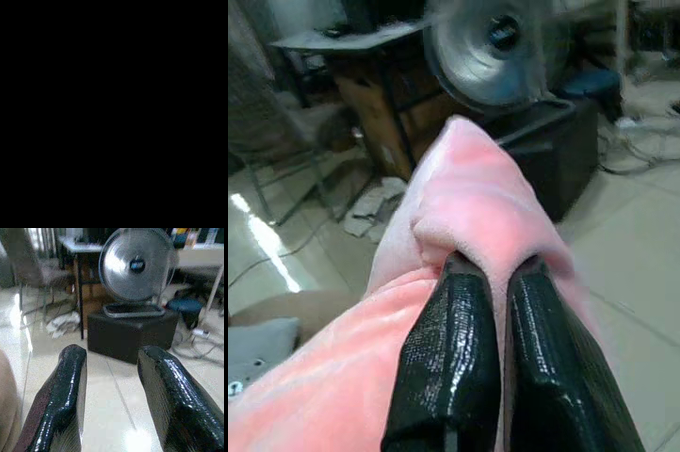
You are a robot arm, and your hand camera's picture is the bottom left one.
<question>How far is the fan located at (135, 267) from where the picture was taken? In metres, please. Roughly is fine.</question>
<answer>1.08 m.</answer>
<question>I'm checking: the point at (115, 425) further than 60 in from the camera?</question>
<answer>No.</answer>
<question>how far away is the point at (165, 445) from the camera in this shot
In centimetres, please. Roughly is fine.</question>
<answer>7 cm.</answer>
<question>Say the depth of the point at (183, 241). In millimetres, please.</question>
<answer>1222 mm.</answer>
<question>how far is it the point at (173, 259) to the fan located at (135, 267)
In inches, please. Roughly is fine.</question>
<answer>10 in.</answer>
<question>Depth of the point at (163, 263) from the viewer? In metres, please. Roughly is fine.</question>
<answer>1.11 m.</answer>
